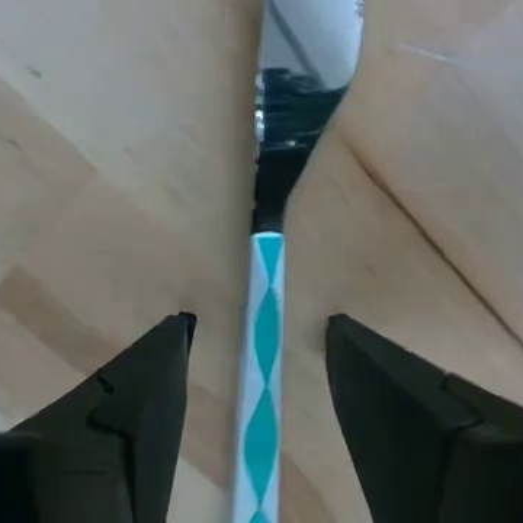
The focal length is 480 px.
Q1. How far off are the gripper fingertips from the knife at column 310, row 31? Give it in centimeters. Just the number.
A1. 6.5

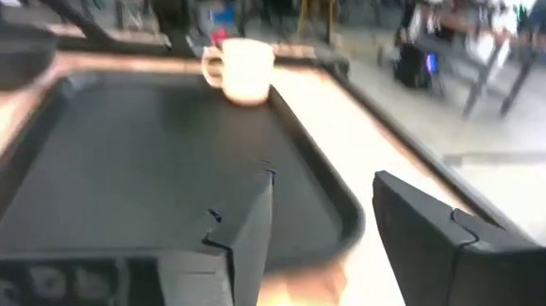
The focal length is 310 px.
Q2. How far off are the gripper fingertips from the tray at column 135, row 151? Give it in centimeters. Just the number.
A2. 34.8

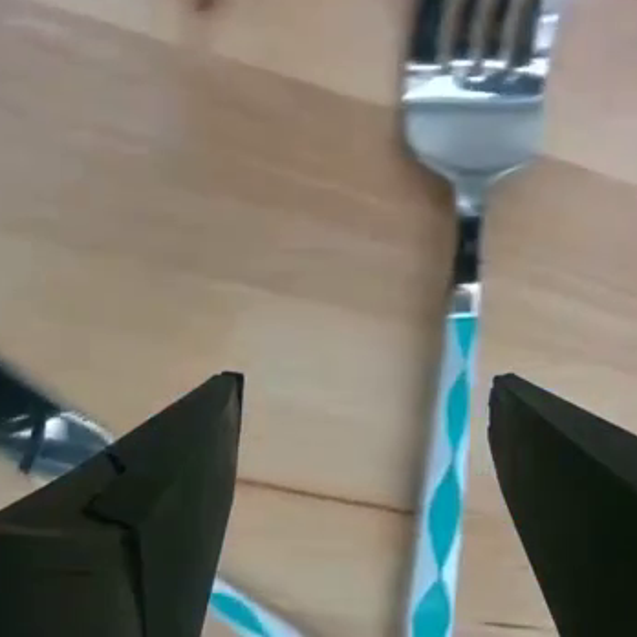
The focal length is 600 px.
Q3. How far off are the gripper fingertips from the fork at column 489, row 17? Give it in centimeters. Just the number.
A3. 7.7

